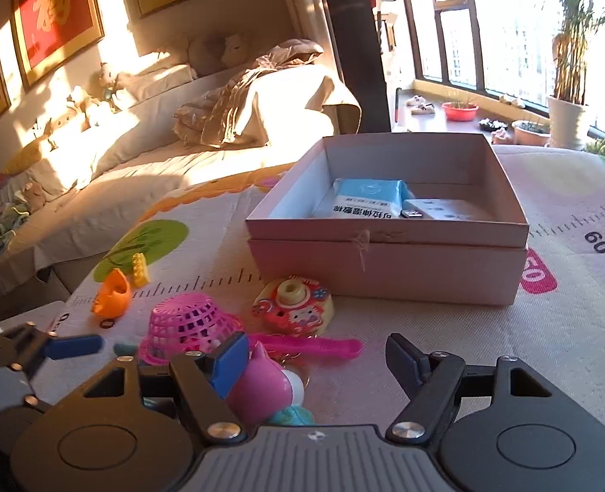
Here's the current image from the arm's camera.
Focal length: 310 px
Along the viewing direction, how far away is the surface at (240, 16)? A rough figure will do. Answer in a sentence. The surface at (240, 16) lies at roughly 51 inches from the camera.
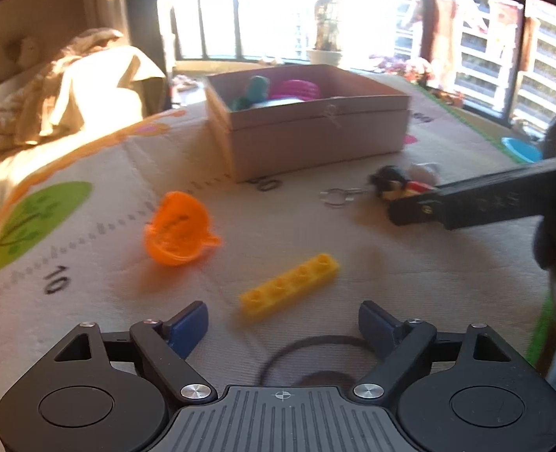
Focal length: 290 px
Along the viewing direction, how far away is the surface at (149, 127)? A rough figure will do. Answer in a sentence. The surface at (149, 127) lies at roughly 16 inches from the camera.
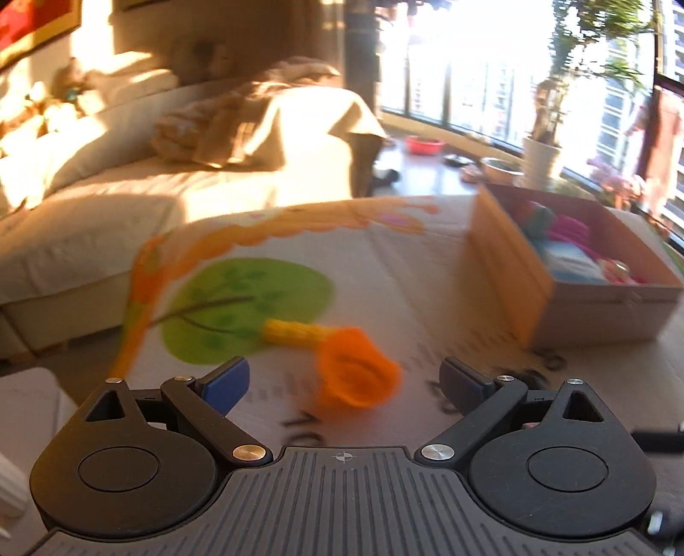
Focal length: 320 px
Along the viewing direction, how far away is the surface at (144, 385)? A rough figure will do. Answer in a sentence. The surface at (144, 385) lies at roughly 8 inches from the camera.
